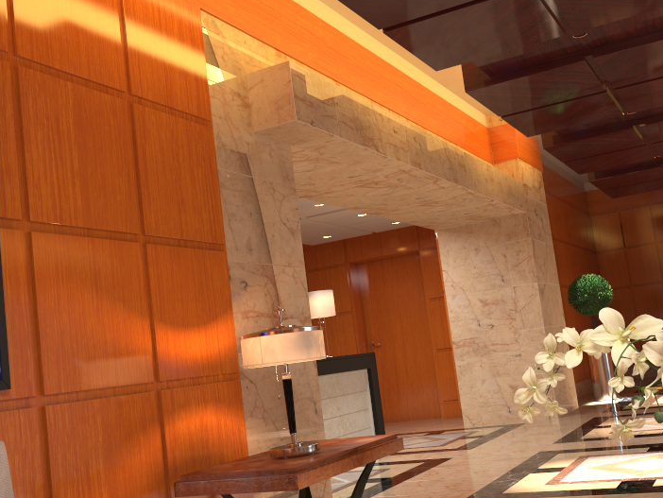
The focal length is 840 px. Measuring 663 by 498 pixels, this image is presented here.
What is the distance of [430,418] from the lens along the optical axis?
1338 centimetres

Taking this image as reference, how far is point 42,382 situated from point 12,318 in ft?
1.06

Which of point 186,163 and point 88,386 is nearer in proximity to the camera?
point 88,386

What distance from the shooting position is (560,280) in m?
13.8

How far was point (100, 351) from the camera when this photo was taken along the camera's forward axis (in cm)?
415

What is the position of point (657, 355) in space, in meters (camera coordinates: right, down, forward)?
(0.64, 0.21, 1.61)

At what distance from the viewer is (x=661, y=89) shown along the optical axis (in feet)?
26.3

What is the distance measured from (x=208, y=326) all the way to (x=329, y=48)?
3.23 meters

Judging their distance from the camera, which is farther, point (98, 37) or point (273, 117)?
point (273, 117)

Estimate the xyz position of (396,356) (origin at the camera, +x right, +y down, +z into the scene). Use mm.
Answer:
(1065, 1772, 13720)

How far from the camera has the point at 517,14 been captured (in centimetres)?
577

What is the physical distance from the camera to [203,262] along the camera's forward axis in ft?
16.5

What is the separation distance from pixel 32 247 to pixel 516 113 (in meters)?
5.61

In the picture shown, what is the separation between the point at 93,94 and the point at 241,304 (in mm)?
1652

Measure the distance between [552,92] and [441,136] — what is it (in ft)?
6.75

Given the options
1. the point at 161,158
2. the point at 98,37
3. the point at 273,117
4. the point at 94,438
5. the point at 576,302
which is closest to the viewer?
the point at 94,438

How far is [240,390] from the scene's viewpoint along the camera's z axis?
514 cm

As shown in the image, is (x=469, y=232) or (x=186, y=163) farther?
(x=469, y=232)

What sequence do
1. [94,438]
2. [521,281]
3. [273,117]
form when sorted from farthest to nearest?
[521,281] → [273,117] → [94,438]

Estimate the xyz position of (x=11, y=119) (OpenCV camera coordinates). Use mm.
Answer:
(-1473, -596, 3913)

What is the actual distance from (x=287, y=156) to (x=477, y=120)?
5.43 metres

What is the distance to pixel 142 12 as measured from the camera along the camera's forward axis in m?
4.93

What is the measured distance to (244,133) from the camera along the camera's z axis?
5.79 m
